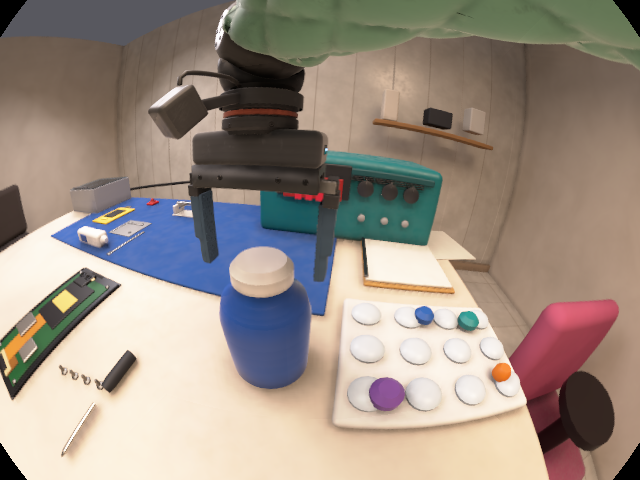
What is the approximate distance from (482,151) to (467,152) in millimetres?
161

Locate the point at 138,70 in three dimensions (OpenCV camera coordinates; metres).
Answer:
(-2.063, -1.927, 1.479)

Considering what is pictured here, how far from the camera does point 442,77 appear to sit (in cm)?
132.1

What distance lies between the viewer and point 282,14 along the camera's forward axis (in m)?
0.07

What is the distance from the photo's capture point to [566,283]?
34.25 inches

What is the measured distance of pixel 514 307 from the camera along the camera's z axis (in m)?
1.41

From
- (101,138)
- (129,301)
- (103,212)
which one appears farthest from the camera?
(101,138)

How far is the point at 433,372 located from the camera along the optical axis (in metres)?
0.26

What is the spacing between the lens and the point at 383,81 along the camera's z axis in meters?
1.43

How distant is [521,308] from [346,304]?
1926 mm

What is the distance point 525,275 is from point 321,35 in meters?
2.16

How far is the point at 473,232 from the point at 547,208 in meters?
0.78

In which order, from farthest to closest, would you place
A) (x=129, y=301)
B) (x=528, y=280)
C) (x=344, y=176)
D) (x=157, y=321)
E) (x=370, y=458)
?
(x=528, y=280)
(x=344, y=176)
(x=129, y=301)
(x=157, y=321)
(x=370, y=458)

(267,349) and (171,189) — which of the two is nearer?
(267,349)

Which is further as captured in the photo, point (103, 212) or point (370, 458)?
point (103, 212)

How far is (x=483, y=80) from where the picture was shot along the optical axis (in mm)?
1242

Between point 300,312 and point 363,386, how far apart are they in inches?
4.89

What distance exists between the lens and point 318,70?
4.770 ft

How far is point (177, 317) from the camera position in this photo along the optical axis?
332mm

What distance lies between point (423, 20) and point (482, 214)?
7.390ft

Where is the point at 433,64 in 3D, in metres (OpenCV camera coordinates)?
(0.910, -1.406, 1.287)

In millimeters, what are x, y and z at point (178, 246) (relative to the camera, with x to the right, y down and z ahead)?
(-386, 18, 540)

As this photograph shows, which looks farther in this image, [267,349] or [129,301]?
[129,301]
